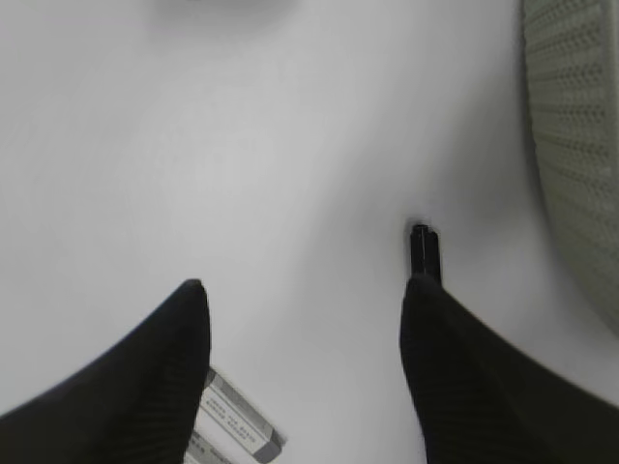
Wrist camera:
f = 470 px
- To get my fingers lined up with the eraser at 242,415, which way and how far do I move sideways?
A) 0.03 m right
B) 0.03 m left
- B)
- Distance the end effector must still advance to draw level with the eraser at 242,415?
A) 0.09 m
B) 0.01 m
C) 0.03 m
D) 0.05 m
- A)
